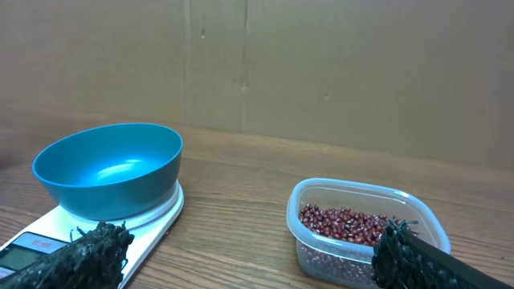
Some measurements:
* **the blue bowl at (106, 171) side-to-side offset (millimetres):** left: 222
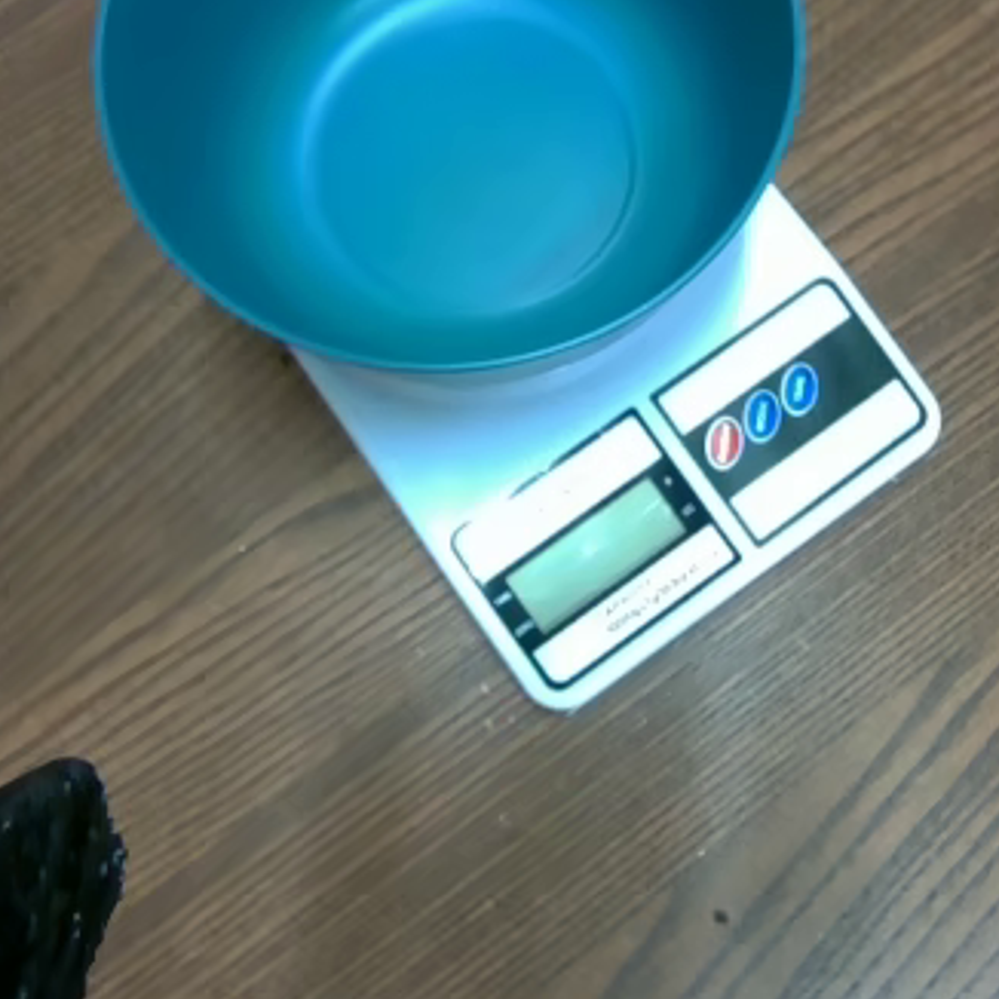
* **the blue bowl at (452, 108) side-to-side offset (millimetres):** left: 45
